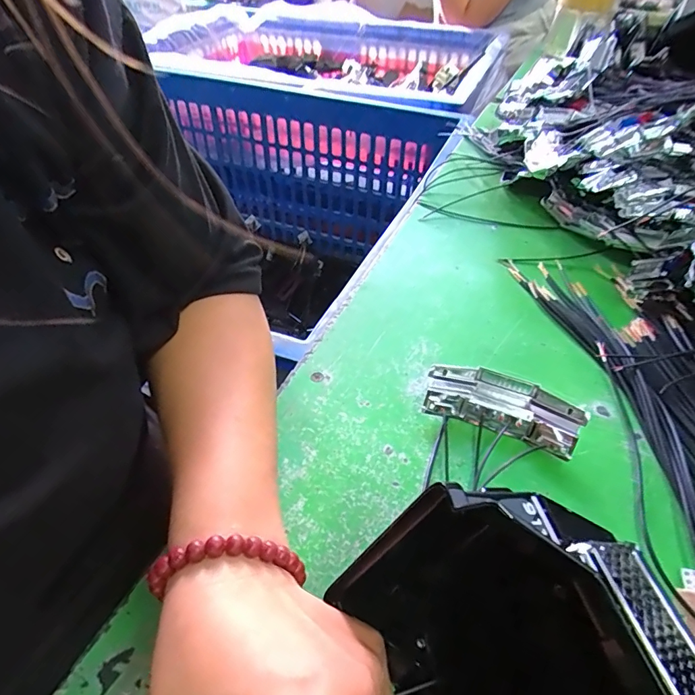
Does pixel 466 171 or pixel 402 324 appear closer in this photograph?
pixel 402 324

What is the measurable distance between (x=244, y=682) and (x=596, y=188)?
0.457 metres

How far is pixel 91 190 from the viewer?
0.628ft

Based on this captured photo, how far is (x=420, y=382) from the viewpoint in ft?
1.107

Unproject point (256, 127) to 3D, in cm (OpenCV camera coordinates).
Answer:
(-19.5, -47.1, 99.4)

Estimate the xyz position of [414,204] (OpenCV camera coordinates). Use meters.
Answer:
(0.075, -0.159, 0.518)

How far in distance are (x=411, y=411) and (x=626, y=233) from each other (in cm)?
27.8

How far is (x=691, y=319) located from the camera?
14.23 inches

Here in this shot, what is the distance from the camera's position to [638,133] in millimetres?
395

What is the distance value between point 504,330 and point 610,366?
80 mm

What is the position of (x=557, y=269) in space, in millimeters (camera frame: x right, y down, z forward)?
(200, -74, 442)

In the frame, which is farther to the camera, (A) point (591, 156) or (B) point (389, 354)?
(A) point (591, 156)

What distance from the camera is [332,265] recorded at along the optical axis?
1.096m

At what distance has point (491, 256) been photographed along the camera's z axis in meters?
0.454

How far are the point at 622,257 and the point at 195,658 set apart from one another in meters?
0.464

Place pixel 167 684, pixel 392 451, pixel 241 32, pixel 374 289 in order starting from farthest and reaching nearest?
pixel 241 32 → pixel 374 289 → pixel 392 451 → pixel 167 684

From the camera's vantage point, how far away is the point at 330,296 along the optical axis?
108.8 centimetres

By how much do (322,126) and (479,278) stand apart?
65.1cm

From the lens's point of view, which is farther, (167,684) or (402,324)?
(402,324)

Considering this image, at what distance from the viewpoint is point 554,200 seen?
480mm

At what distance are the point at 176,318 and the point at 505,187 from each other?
1.397 feet

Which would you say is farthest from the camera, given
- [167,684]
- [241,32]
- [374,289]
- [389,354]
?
[241,32]

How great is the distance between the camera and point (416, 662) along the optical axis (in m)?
0.204
